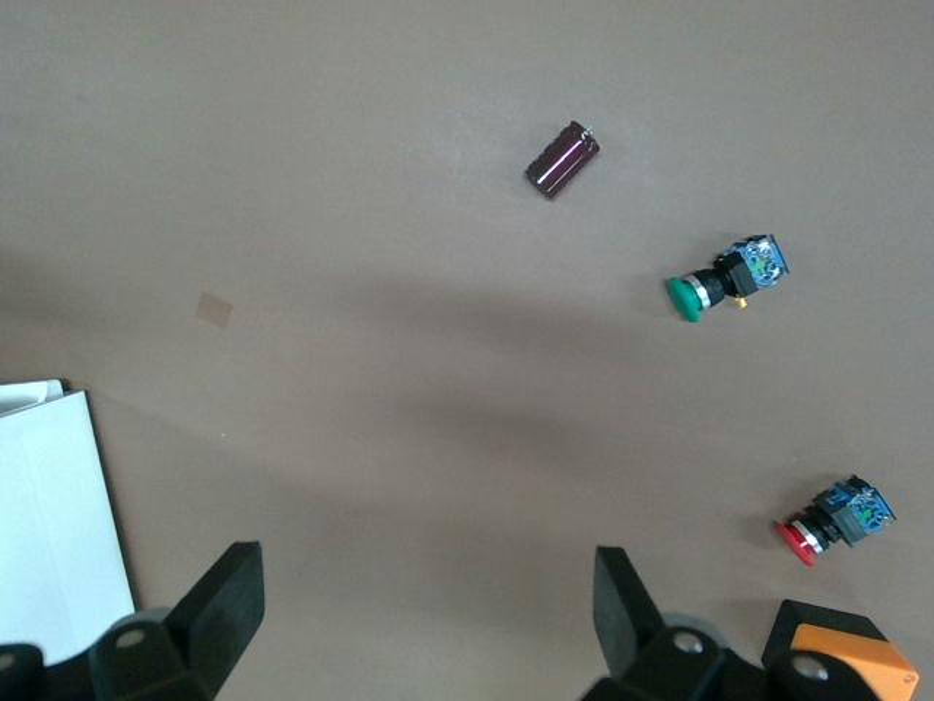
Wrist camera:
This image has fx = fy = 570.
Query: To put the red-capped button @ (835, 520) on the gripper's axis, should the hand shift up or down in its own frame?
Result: down
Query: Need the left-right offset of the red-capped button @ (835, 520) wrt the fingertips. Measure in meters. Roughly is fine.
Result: right by 0.30 meters
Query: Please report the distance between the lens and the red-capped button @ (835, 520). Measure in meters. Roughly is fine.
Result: 0.45 meters
